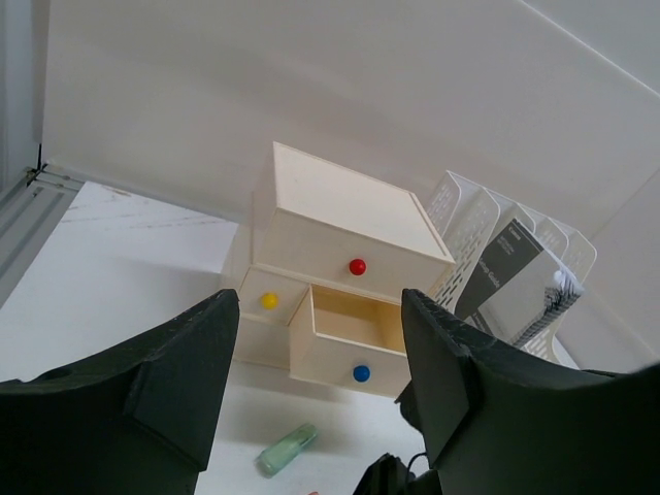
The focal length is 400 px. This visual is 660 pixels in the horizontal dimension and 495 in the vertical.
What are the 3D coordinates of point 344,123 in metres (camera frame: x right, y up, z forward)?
(0.022, 0.233, 0.721)

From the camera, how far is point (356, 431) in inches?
20.81

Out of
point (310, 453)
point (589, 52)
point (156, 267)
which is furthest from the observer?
point (589, 52)

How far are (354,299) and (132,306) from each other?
0.980ft

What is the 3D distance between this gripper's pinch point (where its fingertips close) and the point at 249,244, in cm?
34.0

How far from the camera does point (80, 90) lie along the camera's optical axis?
62.8cm

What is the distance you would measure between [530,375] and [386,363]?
394 millimetres

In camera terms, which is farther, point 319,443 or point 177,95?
point 177,95

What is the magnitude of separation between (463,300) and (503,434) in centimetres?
70.3

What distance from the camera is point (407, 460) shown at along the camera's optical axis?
1.736 ft

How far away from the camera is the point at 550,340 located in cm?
72.1

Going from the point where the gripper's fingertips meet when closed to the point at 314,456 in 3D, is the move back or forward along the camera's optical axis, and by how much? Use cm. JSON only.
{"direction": "forward", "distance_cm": 32.4}

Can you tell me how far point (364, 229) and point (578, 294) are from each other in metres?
0.361

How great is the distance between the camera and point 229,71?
0.642 m

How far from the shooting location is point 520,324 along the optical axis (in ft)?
2.050

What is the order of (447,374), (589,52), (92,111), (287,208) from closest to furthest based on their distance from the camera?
(447,374) → (287,208) → (92,111) → (589,52)

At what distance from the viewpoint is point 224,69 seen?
638mm

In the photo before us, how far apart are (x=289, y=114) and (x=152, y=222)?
296 millimetres

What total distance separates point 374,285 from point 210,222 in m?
0.390

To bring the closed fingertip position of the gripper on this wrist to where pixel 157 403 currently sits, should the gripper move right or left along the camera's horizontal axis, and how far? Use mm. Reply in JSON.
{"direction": "left", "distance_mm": 31}

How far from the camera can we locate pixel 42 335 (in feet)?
1.451

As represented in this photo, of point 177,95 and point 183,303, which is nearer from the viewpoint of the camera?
point 183,303

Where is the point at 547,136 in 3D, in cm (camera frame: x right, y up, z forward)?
(42.5, 23.1, 79.4)

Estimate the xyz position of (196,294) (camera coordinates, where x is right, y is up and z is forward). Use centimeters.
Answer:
(-20.0, -6.0, 59.1)

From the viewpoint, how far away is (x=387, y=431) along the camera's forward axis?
551mm

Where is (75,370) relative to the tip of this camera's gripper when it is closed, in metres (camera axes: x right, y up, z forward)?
(-0.043, -0.006, -0.073)

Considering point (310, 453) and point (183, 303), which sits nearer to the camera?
point (310, 453)
